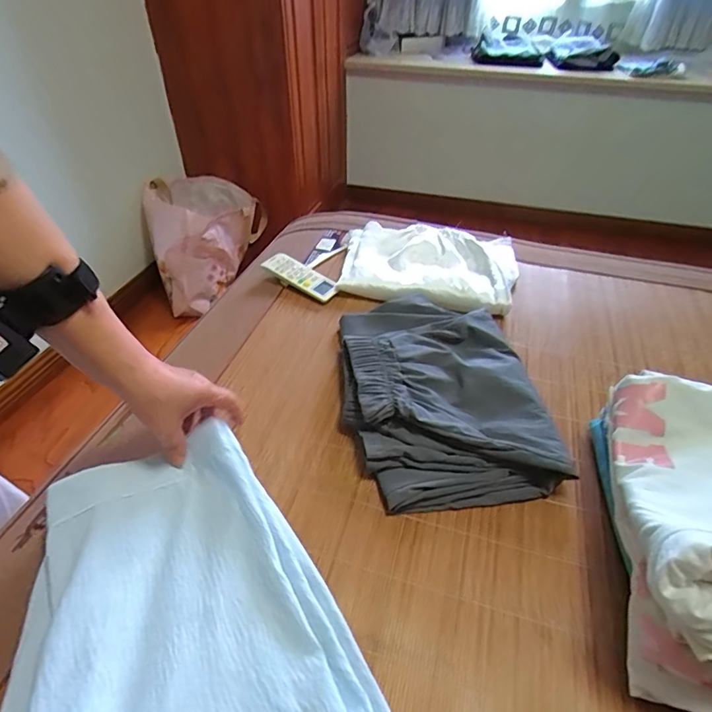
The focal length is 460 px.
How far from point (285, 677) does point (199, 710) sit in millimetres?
61

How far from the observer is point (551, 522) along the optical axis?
45.4cm

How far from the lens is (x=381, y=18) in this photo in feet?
6.241

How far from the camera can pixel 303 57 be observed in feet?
5.163

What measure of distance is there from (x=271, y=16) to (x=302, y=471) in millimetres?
1461

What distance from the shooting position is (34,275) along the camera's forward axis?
1.124ft

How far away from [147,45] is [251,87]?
352mm

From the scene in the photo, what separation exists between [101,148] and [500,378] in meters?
1.705

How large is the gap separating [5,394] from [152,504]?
44.86 inches

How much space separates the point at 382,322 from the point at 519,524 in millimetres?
307

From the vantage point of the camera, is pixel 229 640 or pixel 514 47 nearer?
pixel 229 640

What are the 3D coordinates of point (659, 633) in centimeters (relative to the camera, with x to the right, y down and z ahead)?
(21.7, 19.8, 33.2)

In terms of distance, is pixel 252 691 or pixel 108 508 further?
pixel 108 508

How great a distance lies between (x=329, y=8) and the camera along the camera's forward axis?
5.419 feet

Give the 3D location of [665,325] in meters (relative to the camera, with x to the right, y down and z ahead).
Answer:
(0.461, -0.046, 0.692)

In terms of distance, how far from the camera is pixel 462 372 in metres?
0.553

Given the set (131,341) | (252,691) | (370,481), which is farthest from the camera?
(370,481)

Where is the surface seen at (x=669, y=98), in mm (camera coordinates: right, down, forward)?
(1203, -990, 1785)

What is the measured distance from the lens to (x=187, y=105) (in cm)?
161.1

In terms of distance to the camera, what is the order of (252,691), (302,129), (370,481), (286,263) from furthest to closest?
(302,129) > (286,263) > (370,481) > (252,691)

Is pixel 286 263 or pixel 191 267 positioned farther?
pixel 191 267

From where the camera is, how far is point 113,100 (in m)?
1.575

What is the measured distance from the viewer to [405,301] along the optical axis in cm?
66.7
